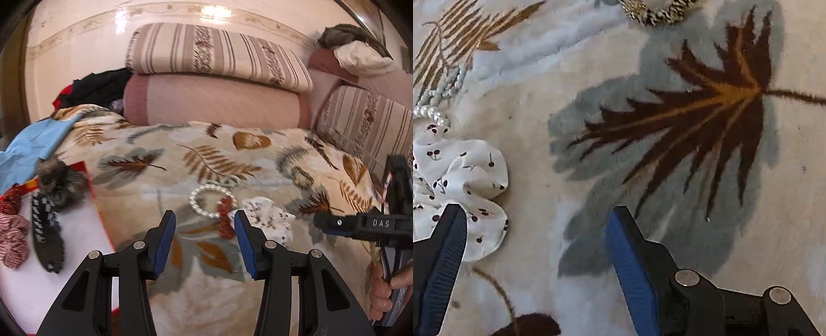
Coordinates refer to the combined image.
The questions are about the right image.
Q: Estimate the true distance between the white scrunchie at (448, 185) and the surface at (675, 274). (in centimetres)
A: 12.0 centimetres
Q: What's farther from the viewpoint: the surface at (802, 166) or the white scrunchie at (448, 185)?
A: the white scrunchie at (448, 185)
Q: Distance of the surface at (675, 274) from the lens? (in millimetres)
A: 85 millimetres
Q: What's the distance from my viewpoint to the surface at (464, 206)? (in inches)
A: 5.9 inches
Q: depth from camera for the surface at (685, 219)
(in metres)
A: 0.133 metres
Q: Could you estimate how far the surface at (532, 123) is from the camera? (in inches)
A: 7.3 inches
